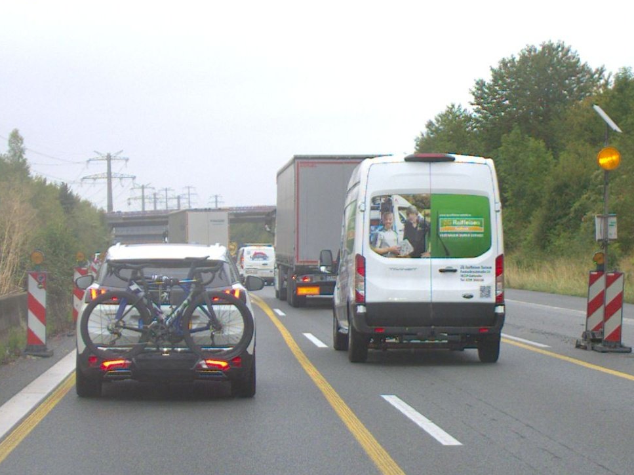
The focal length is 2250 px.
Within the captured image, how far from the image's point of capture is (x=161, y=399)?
20.9 meters

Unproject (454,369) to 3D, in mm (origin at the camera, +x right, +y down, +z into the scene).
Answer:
(1714, 1652, 28243)

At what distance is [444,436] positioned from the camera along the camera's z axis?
60.3 ft

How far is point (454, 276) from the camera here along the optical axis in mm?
28867

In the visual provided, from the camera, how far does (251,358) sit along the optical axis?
847 inches

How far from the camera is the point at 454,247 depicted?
28921mm

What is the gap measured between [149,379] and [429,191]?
871cm

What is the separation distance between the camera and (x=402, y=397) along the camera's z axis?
910 inches

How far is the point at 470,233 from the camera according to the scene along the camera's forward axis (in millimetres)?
28955

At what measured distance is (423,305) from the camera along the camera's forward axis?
94.5 feet

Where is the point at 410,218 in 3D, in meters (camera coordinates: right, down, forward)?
(1.21, -0.24, 28.94)

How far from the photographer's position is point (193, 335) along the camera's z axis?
21.3 meters

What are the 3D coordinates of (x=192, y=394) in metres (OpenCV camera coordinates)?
(-1.17, 1.46, 21.03)
